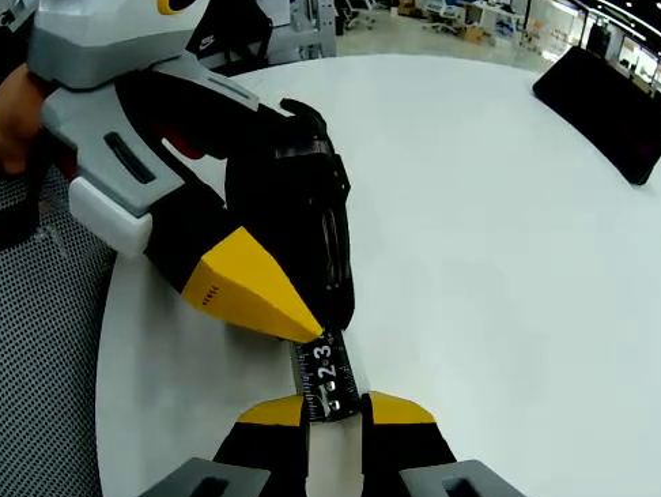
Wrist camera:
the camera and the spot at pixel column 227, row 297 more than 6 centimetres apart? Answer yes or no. yes
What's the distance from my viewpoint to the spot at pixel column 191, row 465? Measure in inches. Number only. 2.0
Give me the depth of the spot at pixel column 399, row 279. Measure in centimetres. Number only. 15.7
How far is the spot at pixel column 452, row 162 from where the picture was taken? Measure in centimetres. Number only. 20.9
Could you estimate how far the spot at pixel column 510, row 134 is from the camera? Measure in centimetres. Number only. 23.7
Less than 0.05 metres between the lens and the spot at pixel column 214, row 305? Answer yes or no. no
